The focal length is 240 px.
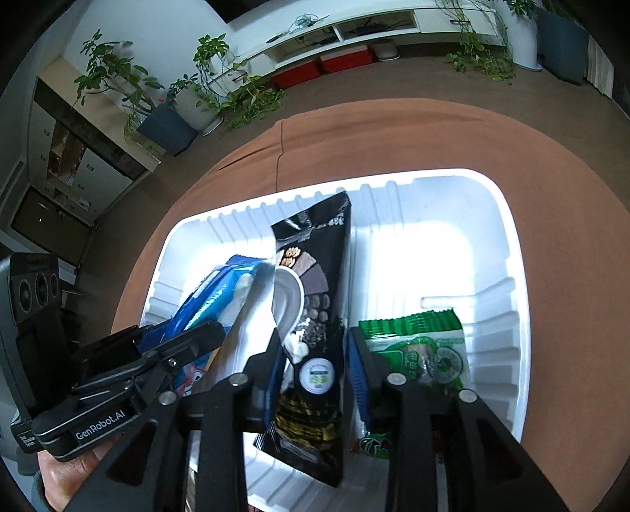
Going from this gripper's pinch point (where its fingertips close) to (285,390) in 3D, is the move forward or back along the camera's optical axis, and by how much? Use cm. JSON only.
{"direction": "back", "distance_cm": 3.2}

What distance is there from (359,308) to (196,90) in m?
1.988

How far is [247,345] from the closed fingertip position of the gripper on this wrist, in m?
0.054

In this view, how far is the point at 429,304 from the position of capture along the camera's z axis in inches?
4.38

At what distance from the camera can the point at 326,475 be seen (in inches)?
3.32

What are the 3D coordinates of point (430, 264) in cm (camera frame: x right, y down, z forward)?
(6.1, -0.4, 11.8)

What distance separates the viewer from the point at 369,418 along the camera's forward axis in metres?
0.066

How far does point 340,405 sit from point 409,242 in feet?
0.303

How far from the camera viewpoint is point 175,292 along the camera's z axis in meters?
0.204

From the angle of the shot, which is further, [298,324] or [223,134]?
[223,134]

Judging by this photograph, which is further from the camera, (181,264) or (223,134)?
(223,134)

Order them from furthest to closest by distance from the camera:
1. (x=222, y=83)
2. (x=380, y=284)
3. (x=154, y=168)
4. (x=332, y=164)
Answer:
(x=154, y=168)
(x=222, y=83)
(x=332, y=164)
(x=380, y=284)

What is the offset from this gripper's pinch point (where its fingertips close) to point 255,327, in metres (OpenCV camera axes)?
(-0.041, 0.001, 0.026)

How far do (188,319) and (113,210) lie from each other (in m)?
3.897

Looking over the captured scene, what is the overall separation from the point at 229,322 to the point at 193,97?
196.5 cm

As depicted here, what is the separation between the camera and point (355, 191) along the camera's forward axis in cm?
12.6

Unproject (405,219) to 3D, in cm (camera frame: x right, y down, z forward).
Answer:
(5.2, -3.0, 13.0)

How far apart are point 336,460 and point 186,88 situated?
6.771 ft

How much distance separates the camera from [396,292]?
0.398 ft

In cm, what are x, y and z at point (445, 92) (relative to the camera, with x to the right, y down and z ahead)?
(61.1, -84.7, 78.2)

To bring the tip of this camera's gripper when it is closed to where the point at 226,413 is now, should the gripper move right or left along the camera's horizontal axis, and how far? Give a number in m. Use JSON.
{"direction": "left", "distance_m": 0.028}

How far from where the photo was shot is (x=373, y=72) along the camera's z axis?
1.047m

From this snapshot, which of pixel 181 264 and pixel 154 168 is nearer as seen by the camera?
pixel 181 264

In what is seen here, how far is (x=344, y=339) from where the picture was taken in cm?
10.5

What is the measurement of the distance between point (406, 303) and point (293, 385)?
0.068 meters

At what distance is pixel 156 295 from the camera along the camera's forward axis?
19.3 cm

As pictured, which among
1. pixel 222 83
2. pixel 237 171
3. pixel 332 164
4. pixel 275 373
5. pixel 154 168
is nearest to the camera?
pixel 275 373
